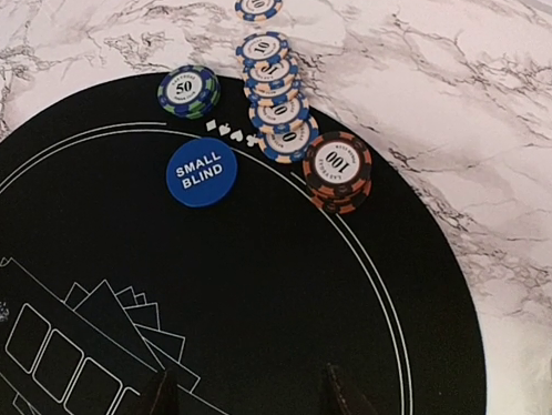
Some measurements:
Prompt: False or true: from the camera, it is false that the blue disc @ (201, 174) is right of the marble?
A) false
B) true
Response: B

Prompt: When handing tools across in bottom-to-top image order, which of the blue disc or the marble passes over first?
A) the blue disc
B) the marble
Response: A

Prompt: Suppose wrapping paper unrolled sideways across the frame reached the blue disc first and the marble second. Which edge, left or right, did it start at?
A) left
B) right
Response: A

